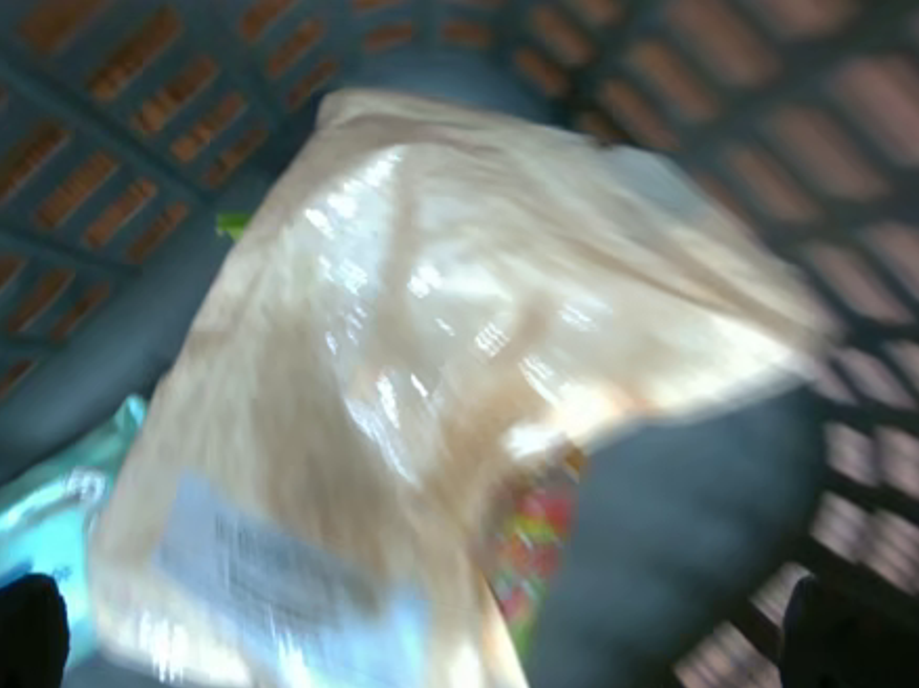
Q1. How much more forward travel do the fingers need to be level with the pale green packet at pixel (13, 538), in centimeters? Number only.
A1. 10.1

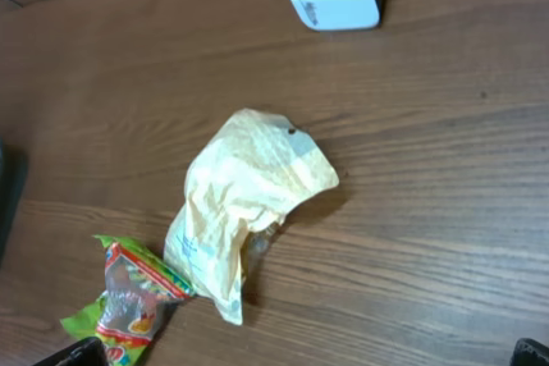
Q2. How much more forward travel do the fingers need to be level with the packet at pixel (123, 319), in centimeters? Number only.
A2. 25.8

